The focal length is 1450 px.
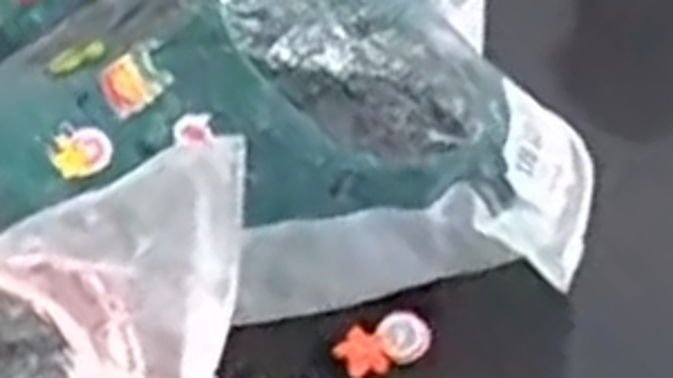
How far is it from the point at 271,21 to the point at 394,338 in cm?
15.7

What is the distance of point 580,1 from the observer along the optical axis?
0.917 metres

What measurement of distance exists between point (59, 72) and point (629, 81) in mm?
415

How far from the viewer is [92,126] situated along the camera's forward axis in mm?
644

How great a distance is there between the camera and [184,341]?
62.4 cm

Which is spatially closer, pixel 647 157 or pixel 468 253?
pixel 468 253

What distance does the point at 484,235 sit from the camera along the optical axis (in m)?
0.657

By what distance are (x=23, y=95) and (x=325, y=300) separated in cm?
16.9

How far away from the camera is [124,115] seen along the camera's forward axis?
0.644 metres

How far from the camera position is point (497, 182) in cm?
64.1

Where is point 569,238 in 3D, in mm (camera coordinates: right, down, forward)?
(105, 22, 672)

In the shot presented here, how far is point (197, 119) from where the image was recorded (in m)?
0.634

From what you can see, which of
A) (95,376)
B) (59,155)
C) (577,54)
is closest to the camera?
(95,376)

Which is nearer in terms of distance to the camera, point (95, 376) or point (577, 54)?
point (95, 376)

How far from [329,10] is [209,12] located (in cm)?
5.7

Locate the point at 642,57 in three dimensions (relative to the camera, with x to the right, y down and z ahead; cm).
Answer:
(18.9, -8.2, 92.3)

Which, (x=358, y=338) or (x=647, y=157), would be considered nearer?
(x=358, y=338)

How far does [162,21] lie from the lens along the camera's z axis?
2.128 feet

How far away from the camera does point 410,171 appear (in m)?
0.640

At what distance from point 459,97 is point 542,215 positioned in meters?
0.068

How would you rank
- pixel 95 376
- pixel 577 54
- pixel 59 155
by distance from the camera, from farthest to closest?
pixel 577 54 → pixel 59 155 → pixel 95 376

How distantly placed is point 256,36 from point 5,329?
0.182 m

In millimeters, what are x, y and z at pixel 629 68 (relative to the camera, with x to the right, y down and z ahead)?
(182, -76, 927)
